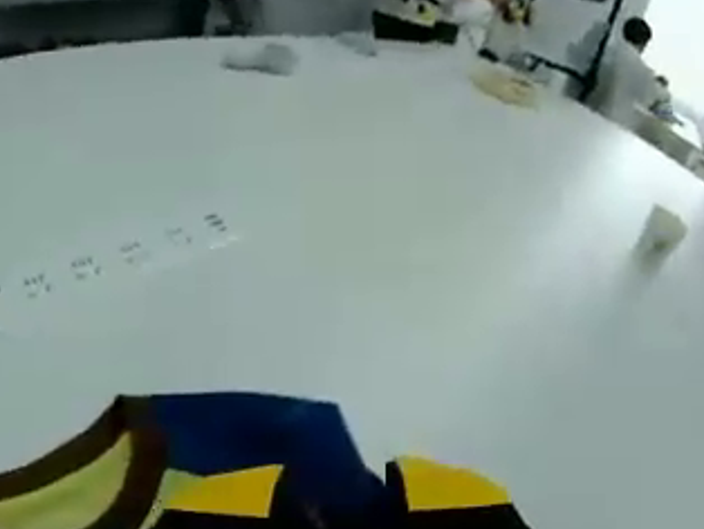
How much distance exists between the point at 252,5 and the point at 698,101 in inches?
182.45

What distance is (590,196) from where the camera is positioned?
0.766 metres

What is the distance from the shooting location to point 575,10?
436.5cm

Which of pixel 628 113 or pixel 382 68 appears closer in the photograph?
pixel 382 68

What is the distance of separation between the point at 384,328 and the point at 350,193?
199 mm

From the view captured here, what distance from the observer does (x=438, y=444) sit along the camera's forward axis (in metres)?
0.291

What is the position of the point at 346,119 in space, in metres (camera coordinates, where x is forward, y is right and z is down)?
(0.697, -0.008, -0.218)

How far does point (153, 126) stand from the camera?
52.3 centimetres

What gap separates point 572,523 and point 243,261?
1.049ft

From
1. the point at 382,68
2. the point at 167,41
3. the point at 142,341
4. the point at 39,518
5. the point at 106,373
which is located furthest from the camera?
the point at 382,68

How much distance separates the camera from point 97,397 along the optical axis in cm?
24.5

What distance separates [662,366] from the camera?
0.424 m

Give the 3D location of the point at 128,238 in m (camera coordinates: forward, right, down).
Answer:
(0.359, -0.182, -0.020)

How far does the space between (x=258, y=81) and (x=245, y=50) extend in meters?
0.178

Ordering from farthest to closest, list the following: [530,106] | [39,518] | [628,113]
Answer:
[628,113] → [530,106] → [39,518]

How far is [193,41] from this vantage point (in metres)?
0.865

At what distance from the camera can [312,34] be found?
1180 mm

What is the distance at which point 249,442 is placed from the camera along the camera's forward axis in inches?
9.72

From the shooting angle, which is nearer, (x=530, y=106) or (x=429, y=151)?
(x=429, y=151)

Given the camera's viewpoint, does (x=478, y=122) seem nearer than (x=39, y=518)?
No

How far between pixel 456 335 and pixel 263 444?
7.66 inches

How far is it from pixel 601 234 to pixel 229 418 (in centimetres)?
60.6

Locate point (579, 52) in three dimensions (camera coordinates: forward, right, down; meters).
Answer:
(1.907, 1.086, -0.990)
